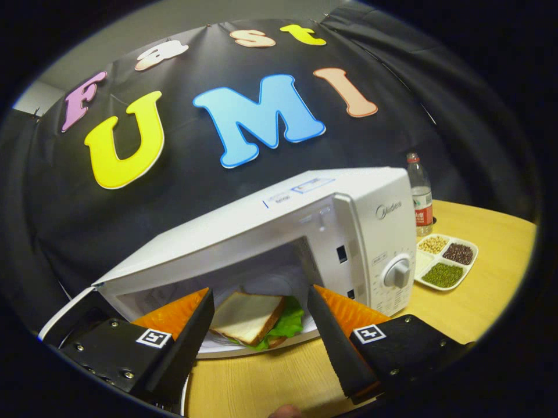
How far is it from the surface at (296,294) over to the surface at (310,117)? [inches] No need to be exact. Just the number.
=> 21
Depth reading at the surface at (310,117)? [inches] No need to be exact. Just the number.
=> 20
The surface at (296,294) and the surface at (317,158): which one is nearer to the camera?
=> surface at (296,294)
